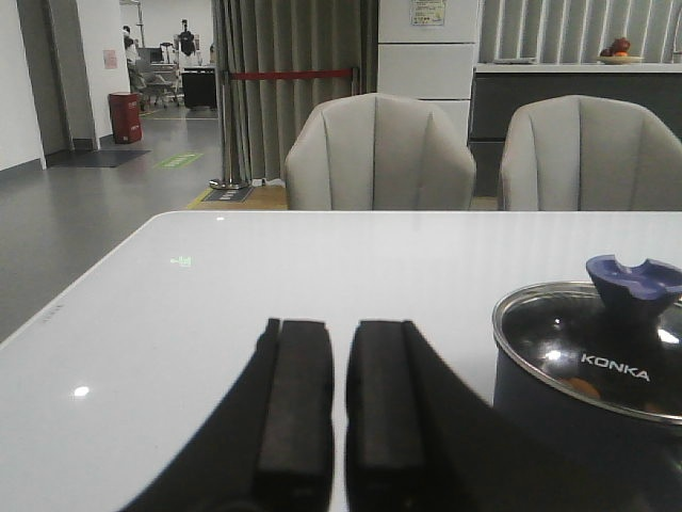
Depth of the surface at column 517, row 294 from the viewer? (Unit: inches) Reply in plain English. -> The camera is separated from the surface at column 517, row 294 by 16.2 in.
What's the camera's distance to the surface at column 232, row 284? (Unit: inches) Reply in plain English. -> The surface at column 232, row 284 sits 25.5 in from the camera.
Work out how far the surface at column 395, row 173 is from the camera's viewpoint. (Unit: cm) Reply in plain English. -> The range from the camera to the surface at column 395, row 173 is 139.8 cm.
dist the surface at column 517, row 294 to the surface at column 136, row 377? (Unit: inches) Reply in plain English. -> The vector from the surface at column 517, row 294 to the surface at column 136, row 377 has a length of 13.1 in.
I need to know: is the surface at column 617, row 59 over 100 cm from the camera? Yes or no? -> yes
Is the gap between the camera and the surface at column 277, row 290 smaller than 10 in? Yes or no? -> no
